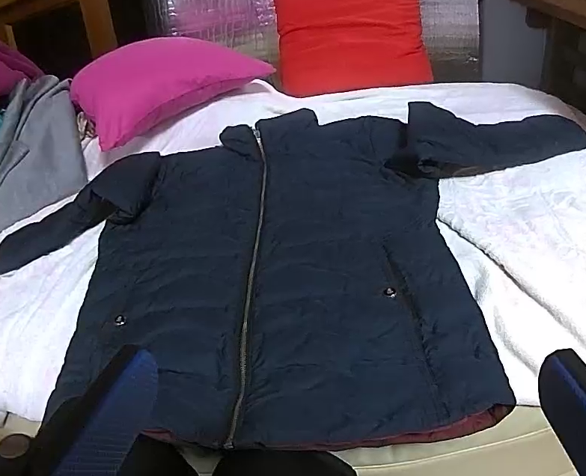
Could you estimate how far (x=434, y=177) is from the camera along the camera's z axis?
62.1cm

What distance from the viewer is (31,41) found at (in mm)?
1182

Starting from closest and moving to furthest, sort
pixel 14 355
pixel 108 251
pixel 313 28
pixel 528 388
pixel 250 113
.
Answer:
pixel 528 388, pixel 14 355, pixel 108 251, pixel 250 113, pixel 313 28

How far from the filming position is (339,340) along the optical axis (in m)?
0.42

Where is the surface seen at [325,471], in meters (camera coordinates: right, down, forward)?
(0.024, 0.206, 0.367)

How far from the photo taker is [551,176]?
654 millimetres

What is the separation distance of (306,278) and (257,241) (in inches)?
4.07

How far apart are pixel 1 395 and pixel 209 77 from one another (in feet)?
2.43

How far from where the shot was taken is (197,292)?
1.705 feet

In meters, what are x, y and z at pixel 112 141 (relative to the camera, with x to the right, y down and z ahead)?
(-0.373, -0.191, 0.876)

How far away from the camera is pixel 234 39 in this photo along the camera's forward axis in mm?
1374

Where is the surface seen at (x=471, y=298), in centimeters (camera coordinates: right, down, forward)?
(17.9, 6.3, 43.5)

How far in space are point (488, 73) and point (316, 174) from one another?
1.01 metres

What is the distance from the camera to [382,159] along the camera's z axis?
684mm

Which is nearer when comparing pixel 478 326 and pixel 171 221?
pixel 478 326

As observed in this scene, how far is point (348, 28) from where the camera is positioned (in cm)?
118.6

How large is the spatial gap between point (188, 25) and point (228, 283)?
1140 millimetres

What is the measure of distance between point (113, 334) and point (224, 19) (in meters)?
1.17

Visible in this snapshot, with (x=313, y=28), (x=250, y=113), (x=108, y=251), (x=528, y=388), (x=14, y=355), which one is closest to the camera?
(x=528, y=388)

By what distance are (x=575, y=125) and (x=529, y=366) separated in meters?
0.52

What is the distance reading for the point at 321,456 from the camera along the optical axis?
1.248 ft

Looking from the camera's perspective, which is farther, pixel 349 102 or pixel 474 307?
pixel 349 102
